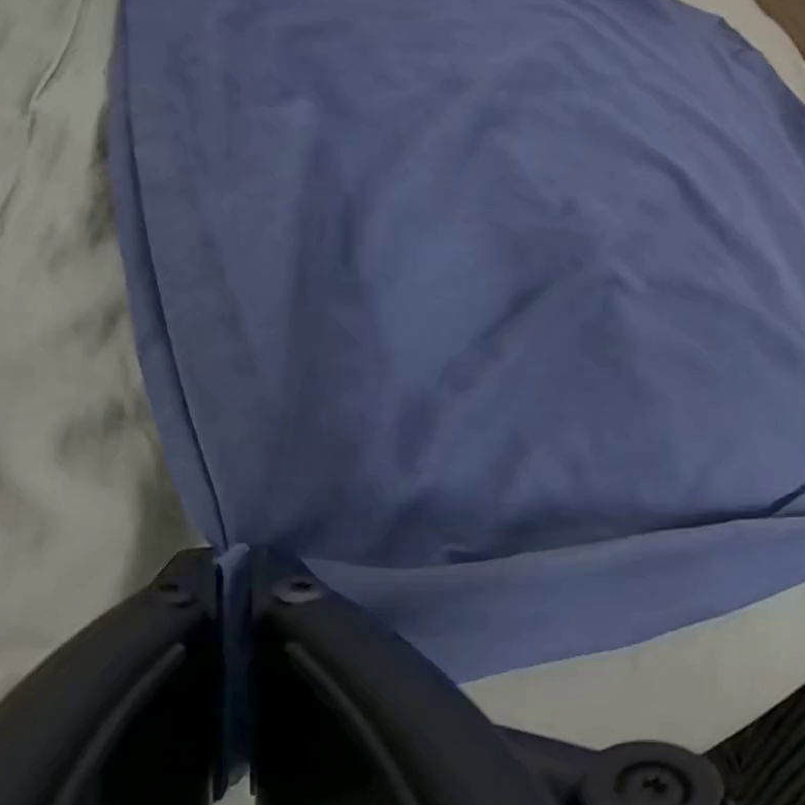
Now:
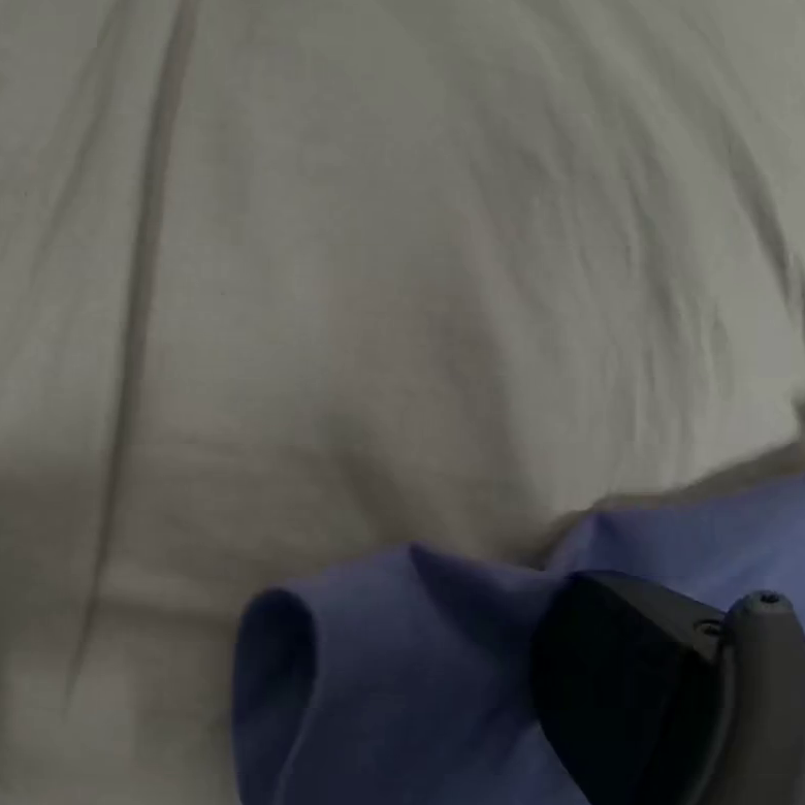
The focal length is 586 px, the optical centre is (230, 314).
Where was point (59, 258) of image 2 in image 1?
[62, 25]
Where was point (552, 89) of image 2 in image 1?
out of view
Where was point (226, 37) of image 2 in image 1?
out of view
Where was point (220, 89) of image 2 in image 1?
out of view
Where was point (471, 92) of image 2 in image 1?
out of view
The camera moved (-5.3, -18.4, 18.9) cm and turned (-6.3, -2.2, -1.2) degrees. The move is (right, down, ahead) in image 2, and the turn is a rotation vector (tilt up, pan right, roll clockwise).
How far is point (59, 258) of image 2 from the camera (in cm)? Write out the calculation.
Same point in image 1: (62, 25)
Lens distortion: too large to triangulate
Depth ~ 8.5 cm
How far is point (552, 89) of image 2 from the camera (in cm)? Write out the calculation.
Same point in image 1: out of view, so can't triangulate
Depth ~ 10.6 cm
